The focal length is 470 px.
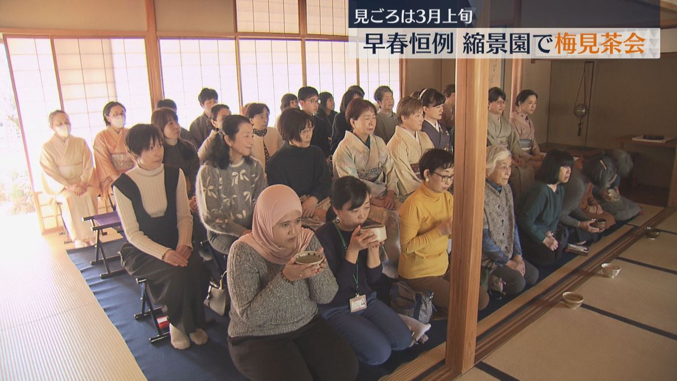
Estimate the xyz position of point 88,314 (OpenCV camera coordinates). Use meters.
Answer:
(-1.78, 0.88, 3.35)

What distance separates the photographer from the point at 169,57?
5609 mm

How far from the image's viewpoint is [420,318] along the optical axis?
2895 mm

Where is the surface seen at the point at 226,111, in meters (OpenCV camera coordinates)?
(-1.13, -0.80, 4.75)

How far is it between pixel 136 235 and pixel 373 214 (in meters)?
1.59

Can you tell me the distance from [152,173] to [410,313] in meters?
1.85

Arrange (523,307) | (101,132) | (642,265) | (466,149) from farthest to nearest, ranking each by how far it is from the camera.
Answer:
1. (101,132)
2. (642,265)
3. (523,307)
4. (466,149)

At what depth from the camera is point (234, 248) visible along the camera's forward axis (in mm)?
2150

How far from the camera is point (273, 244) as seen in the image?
7.16 ft

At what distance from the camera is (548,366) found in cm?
258

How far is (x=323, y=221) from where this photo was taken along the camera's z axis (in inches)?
136

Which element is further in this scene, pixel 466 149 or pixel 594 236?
pixel 594 236

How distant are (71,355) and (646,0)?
213 inches

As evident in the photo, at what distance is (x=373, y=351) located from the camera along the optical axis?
8.16 ft

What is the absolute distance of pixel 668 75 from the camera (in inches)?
243

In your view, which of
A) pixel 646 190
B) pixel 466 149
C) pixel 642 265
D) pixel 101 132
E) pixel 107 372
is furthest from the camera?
pixel 646 190

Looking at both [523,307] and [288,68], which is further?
[288,68]

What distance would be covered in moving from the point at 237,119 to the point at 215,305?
1236 mm

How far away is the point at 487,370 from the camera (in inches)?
101

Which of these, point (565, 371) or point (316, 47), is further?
point (316, 47)

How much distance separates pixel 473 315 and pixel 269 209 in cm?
123

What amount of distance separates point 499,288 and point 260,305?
195cm

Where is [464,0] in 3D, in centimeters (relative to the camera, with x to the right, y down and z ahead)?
(56, -85, 211)
